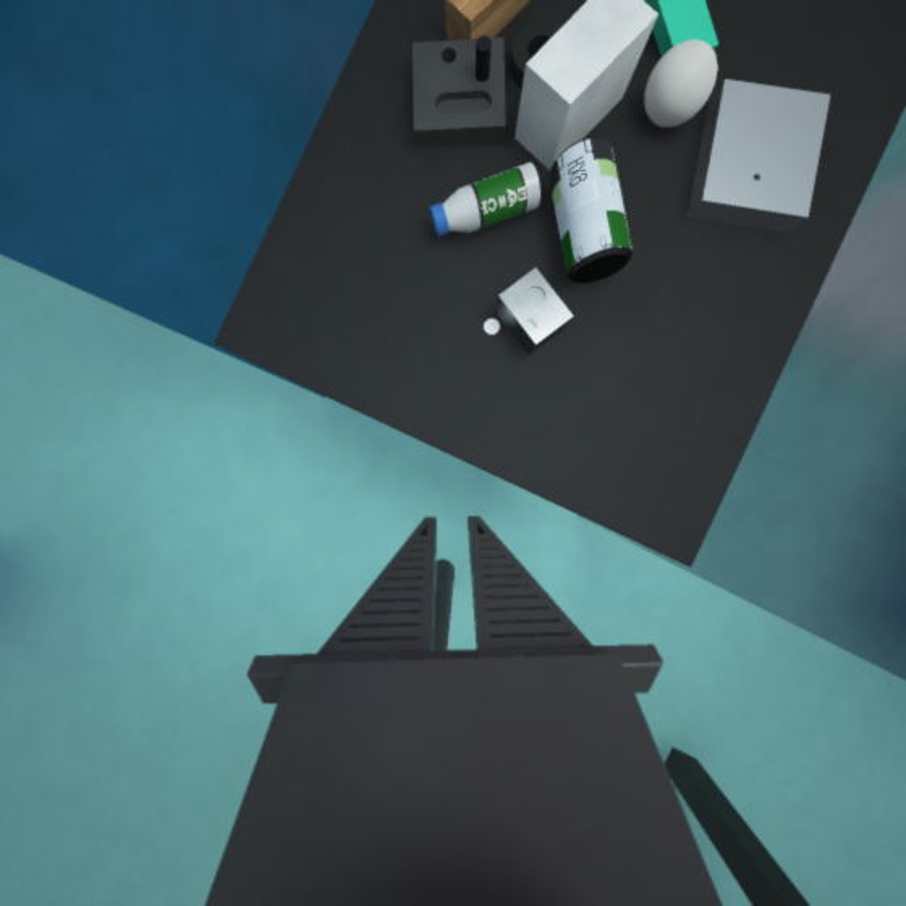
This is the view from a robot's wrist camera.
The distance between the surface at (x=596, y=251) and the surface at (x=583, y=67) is 17.1 cm.
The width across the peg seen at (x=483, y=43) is 1.6 cm.
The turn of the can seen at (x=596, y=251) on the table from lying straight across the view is 80 deg.
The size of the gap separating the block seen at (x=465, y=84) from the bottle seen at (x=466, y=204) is 5.2 cm.
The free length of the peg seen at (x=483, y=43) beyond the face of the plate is 3.2 cm.
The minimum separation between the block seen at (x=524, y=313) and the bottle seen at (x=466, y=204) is 7.5 cm.
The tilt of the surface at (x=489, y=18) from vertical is 1 deg.
